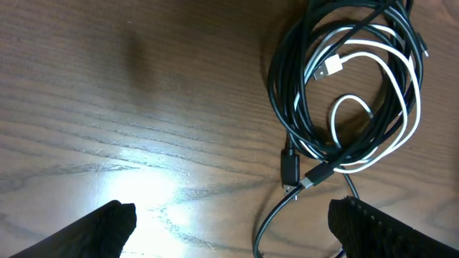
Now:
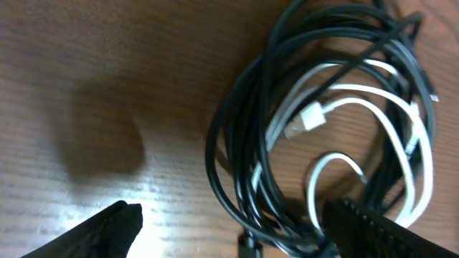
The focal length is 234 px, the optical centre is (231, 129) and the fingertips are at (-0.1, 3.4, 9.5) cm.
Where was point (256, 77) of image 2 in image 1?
[297, 33]
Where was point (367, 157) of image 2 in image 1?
[374, 99]
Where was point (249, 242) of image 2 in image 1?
[290, 152]
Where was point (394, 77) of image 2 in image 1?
[395, 38]
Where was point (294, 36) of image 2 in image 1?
[324, 5]
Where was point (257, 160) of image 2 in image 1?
[297, 91]
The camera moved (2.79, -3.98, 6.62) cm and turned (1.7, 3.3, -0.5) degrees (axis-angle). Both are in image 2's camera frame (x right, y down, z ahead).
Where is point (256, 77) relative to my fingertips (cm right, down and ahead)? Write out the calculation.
Match in image 1: (297, 33)
Lens distortion: small
Without the rotation = (297, 33) rotated by (-1.7, -3.3, 0.5) degrees = (283, 43)
Disparity in y = 43 - 77 = -34 px
Pixels from centre = 43 - 129 = -86 px
Depth = (focal length × move down - pixels from centre × move ahead) / disparity = (234 × (-3.98) - (-86) × 6.62) / (-34) = (-931.32 - (-569.32)) / (-34) = -362 / (-34) = 10.6 cm
Right of the camera = (x - centre x) × depth / focal length = (256 - 231) × 10.6 / 234 = 1.1 cm
Down from the camera = (y - centre y) × depth / focal length = (77 - 129) × 10.6 / 234 = -2.4 cm
From the fingertips = (right, down, depth) - fingertips = (1.1, -2.4, 10.6) - (-0.1, 3.4, 9.5) = (1.2, -5.8, 1.1) cm
Between the fingers? no
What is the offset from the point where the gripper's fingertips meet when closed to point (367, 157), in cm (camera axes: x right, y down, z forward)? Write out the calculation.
Match in image 1: (374, 99)
Lens distortion: small
Without the rotation = (374, 99) rotated by (-1.7, -3.3, 0.5) degrees = (356, 108)
Disparity in y = 108 - 157 = -49 px
Pixels from centre = 108 - 129 = -21 px
Depth = (focal length × move down - pixels from centre × move ahead) / disparity = (234 × (-3.98) - (-21) × 6.62) / (-49) = (-931.32 - (-139.02)) / (-49) = -792.3 / (-49) = 16.2 cm
Right of the camera = (x - centre x) × depth / focal length = (367 - 231) × 16.2 / 234 = 9.4 cm
Down from the camera = (y - centre y) × depth / focal length = (157 - 129) × 16.2 / 234 = 1.9 cm
From the fingertips = (right, down, depth) - fingertips = (9.4, 1.9, 16.2) - (-0.1, 3.4, 9.5) = (9.5, -1.5, 6.7) cm
Between the fingers? no
